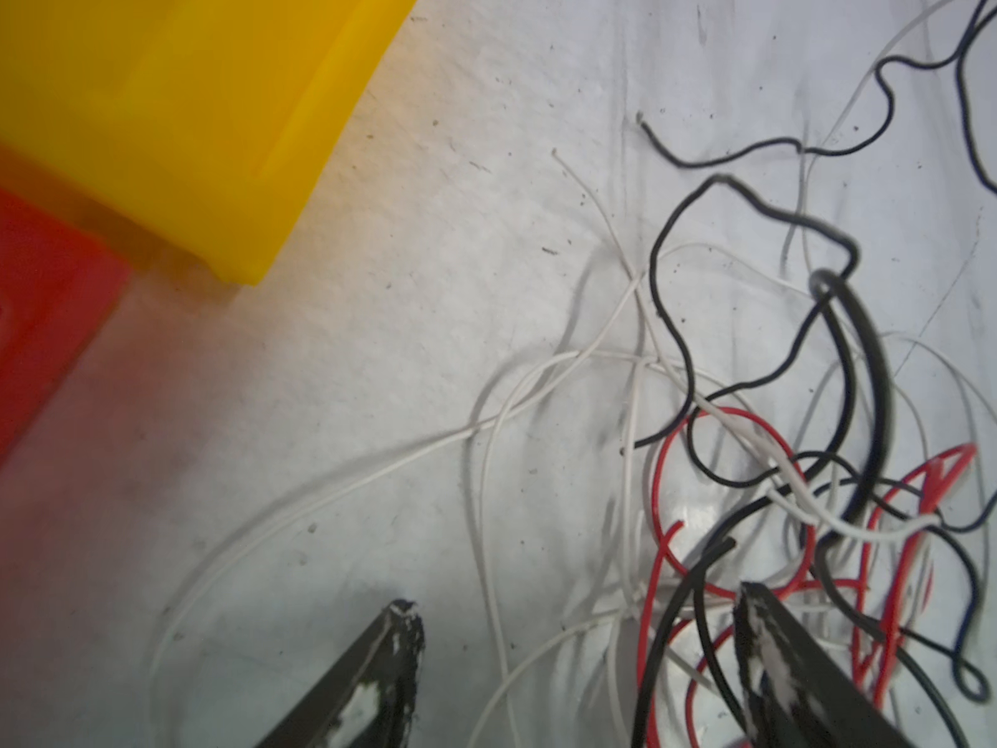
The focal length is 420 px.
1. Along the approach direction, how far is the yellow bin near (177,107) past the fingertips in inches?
0.4 inches.
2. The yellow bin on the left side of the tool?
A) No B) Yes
B
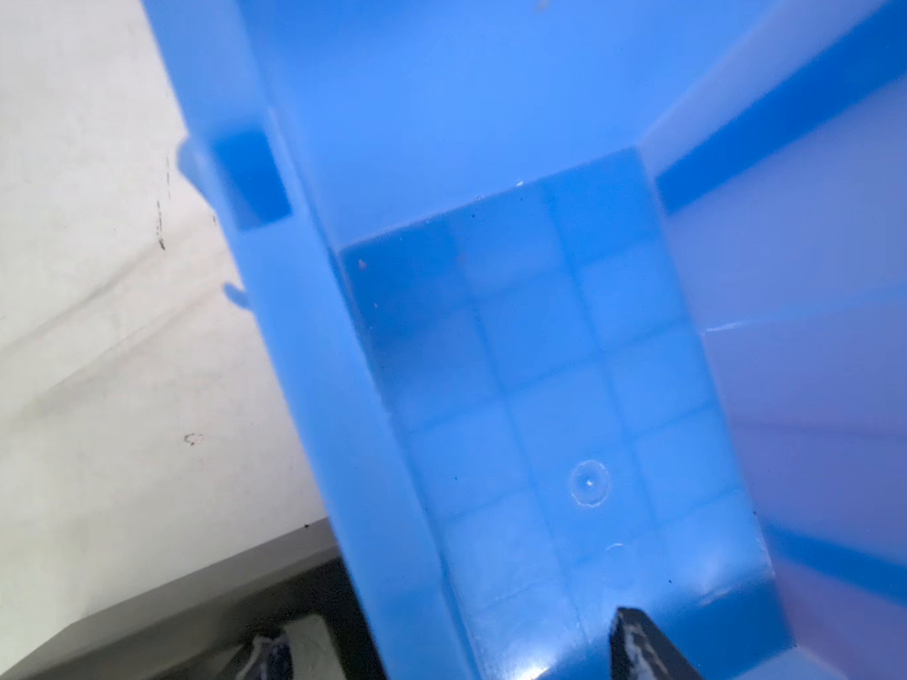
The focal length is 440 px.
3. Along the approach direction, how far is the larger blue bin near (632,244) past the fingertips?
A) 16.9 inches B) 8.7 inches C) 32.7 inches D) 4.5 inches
D
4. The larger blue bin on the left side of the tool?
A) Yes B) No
B
